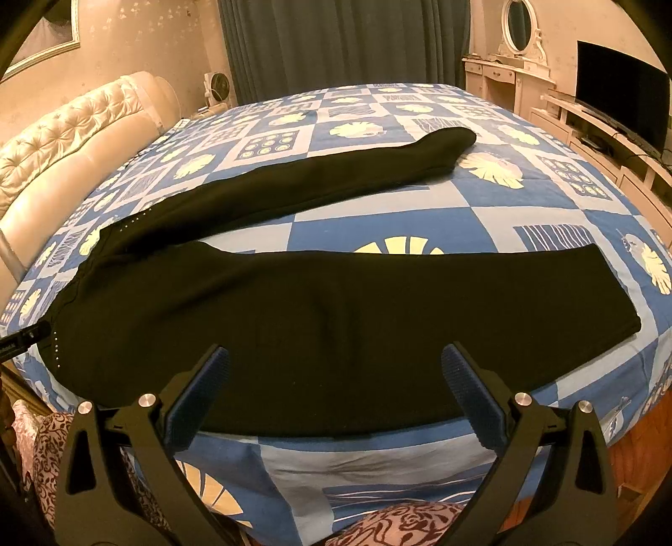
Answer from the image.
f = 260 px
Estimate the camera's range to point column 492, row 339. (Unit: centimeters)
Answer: Close to 16.8 cm.
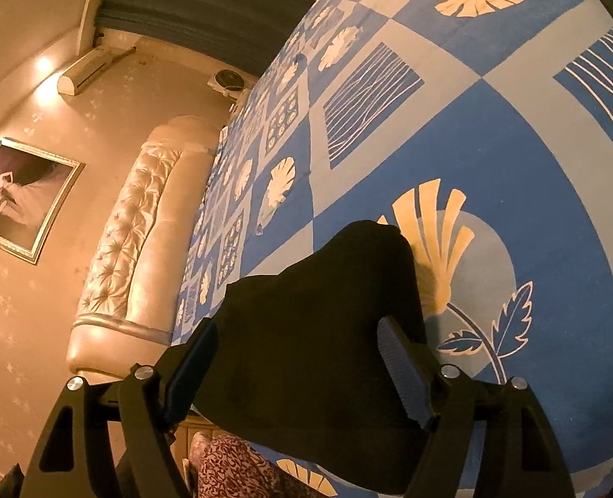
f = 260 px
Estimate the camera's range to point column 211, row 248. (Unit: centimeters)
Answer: Close to 85.5 cm.
